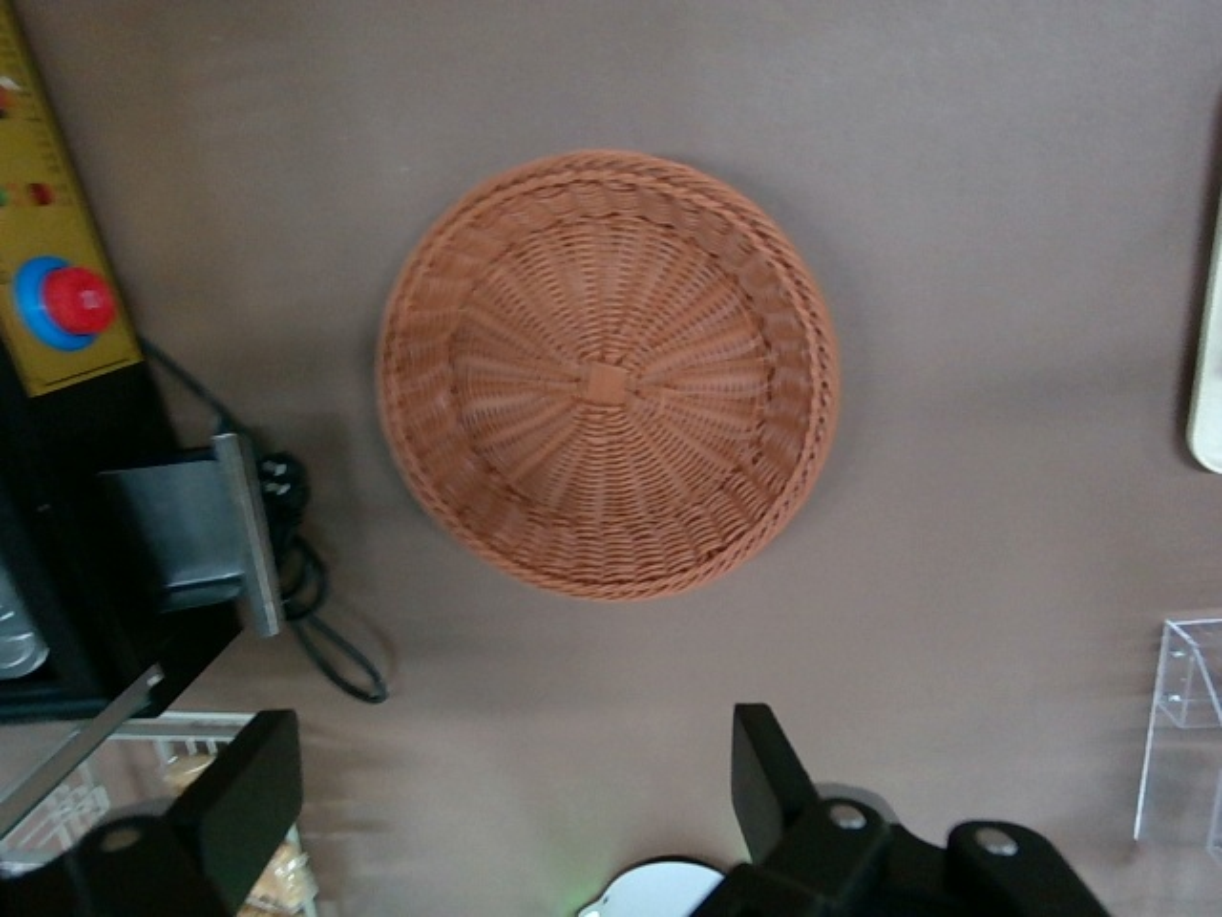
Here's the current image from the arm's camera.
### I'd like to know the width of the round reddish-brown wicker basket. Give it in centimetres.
Approx. 28.9 centimeters.

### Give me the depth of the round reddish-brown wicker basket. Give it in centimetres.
Approx. 50.9 centimeters.

